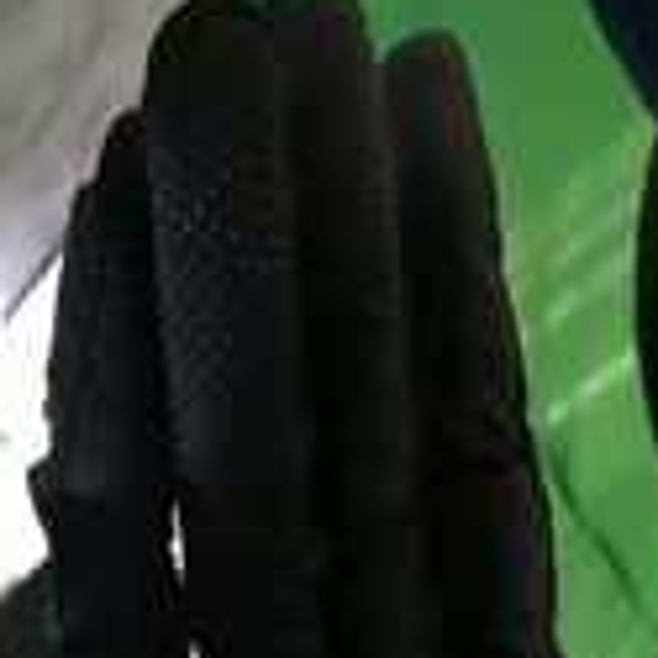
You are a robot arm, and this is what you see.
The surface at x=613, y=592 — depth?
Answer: 1.501 metres
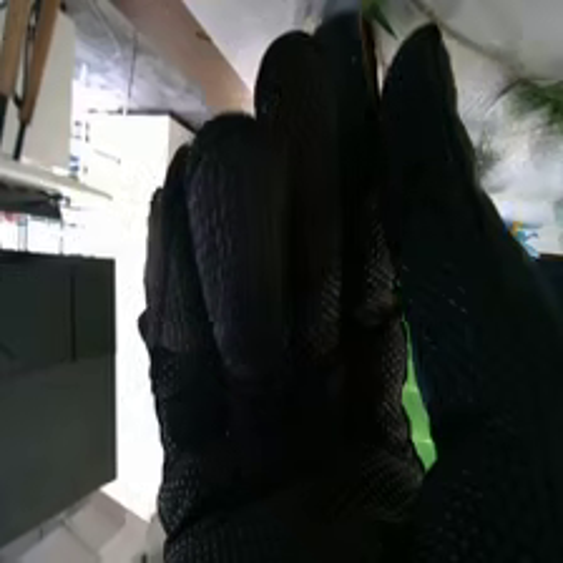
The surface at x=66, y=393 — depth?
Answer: 0.669 metres
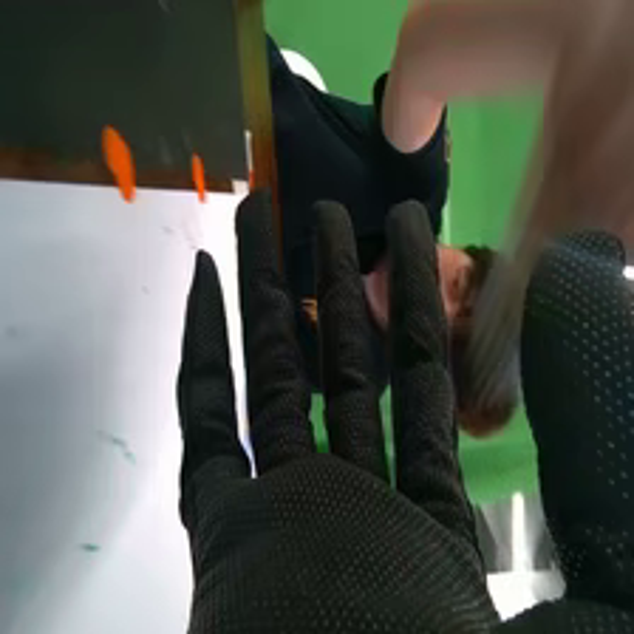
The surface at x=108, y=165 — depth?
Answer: 0.155 metres
